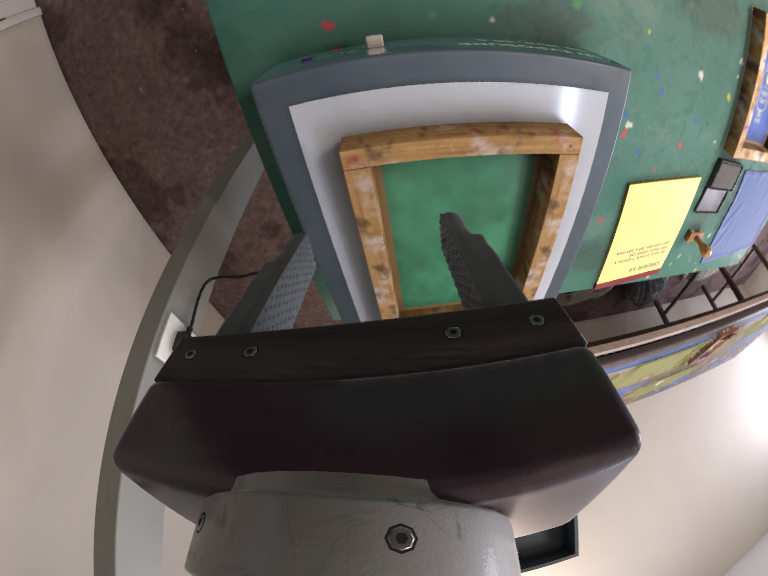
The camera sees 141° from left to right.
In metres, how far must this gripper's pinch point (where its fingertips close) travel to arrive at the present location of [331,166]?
0.13

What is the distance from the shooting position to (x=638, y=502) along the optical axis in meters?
1.32

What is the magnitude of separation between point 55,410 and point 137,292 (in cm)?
75.3

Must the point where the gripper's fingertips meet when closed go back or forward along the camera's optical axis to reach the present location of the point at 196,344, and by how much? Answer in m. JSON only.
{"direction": "back", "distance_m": 0.105}

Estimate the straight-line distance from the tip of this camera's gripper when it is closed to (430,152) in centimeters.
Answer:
10.7

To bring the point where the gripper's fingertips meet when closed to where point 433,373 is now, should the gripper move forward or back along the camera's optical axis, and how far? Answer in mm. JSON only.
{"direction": "back", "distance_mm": 124}

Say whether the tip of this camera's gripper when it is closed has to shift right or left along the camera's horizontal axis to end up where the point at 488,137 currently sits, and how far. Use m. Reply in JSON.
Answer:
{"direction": "right", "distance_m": 0.091}

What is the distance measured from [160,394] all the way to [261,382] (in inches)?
1.15

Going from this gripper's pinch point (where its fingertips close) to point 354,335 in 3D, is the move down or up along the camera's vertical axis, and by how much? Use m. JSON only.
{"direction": "down", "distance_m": 0.040}

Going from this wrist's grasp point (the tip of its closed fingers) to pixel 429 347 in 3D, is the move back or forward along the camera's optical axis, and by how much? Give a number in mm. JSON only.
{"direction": "back", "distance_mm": 117}

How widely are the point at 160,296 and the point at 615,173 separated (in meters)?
0.80

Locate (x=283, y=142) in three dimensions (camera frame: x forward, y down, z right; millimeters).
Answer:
(253, -133, -92)

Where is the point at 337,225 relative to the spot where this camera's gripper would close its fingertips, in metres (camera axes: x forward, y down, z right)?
(0.150, -0.040, -0.046)

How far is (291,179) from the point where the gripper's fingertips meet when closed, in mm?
156

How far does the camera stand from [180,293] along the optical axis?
18.76 inches

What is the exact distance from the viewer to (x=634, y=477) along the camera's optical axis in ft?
4.77

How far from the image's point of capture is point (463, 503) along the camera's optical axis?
37 mm

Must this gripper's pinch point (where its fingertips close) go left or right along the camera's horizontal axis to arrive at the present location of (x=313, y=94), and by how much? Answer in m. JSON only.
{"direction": "left", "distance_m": 0.054}

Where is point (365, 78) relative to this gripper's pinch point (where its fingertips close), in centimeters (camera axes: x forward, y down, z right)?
(2.9, -14.2, -1.0)

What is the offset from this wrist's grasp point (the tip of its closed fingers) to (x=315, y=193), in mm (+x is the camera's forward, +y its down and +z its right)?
(118, -68, -64)
